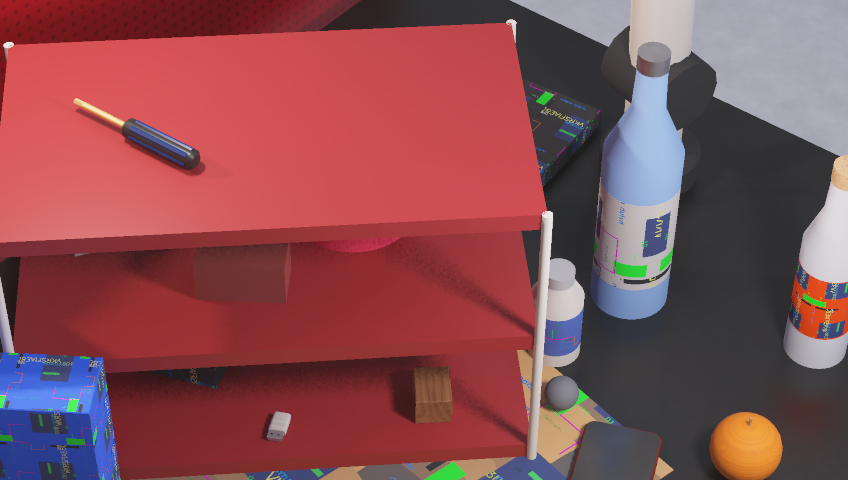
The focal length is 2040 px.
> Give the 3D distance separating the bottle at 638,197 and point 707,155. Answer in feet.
Roughly 1.0 ft.
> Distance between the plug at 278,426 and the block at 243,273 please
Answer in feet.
Roughly 0.6 ft.
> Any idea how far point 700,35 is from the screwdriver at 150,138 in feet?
Roughly 7.6 ft.
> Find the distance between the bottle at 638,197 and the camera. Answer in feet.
Roughly 6.2 ft.
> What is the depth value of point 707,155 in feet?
Roughly 7.1 ft.
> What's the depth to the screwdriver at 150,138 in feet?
Roughly 5.6 ft.
